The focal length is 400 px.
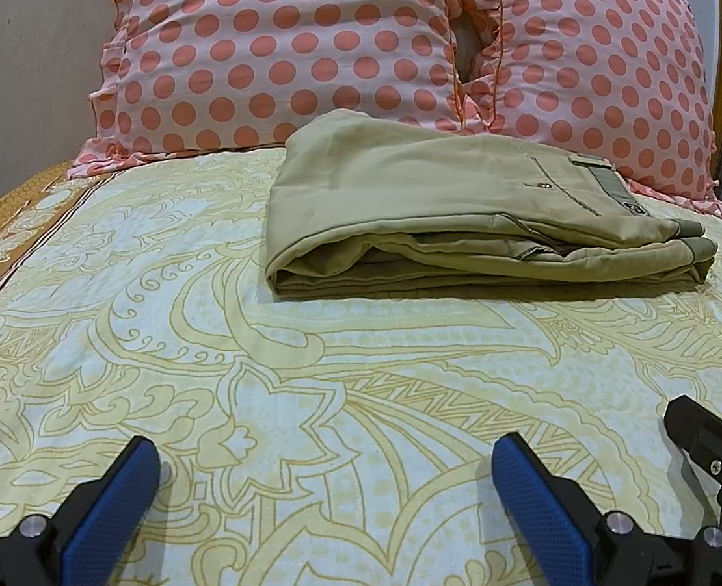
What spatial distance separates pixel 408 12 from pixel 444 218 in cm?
36.4

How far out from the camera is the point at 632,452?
11.4 cm

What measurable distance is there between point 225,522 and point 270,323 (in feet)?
0.290

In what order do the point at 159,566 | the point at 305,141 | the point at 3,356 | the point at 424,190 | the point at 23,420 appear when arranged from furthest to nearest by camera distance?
1. the point at 305,141
2. the point at 424,190
3. the point at 3,356
4. the point at 23,420
5. the point at 159,566

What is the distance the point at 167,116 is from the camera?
1.265ft

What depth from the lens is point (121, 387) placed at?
0.421ft

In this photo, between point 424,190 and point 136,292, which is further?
point 424,190

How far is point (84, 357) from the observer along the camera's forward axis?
14.0 centimetres

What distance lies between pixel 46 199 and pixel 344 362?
1.332 feet

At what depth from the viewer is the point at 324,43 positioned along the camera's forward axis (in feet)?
1.236

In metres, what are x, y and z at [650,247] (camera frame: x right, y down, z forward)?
(0.179, -0.033, 0.198)

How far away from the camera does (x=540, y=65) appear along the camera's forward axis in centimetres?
40.4

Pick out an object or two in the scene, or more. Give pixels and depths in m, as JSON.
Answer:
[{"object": "yellow patterned sheet", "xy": [265, 394], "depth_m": 0.132}]

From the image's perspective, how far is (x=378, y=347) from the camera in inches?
6.15

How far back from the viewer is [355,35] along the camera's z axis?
37.9 centimetres

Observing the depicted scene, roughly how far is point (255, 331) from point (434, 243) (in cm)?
8.7

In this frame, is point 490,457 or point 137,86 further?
point 137,86

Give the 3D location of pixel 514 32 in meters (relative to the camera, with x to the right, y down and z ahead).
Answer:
(0.205, -0.344, 0.413)
